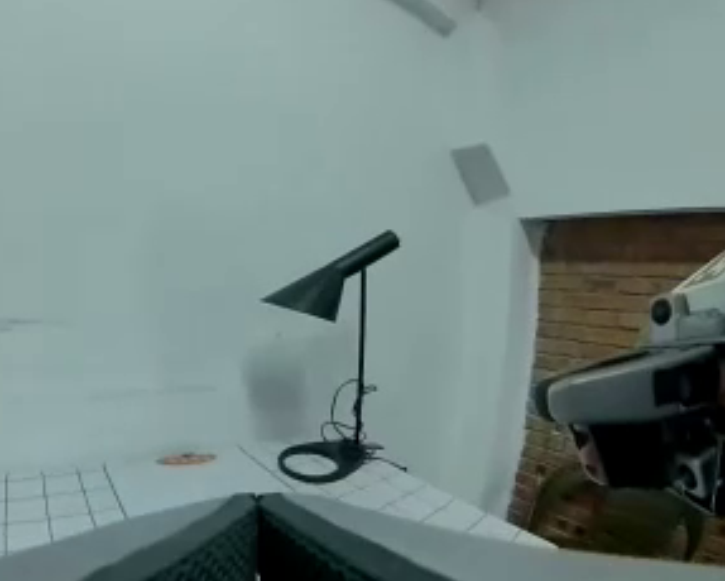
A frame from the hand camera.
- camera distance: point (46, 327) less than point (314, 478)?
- yes
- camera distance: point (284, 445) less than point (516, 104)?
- yes
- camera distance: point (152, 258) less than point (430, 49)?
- yes
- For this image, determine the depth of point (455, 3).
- It's 138.1 centimetres away.
